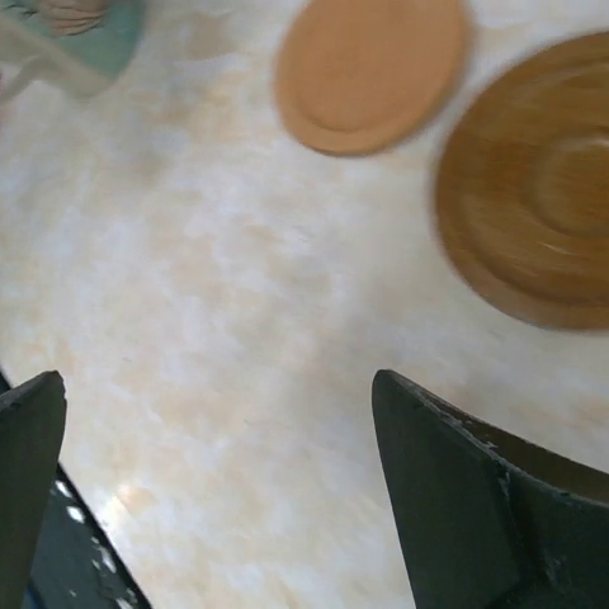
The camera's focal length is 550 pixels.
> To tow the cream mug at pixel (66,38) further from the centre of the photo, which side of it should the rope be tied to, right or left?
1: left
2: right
1
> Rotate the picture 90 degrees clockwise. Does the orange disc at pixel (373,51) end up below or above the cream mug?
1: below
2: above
1
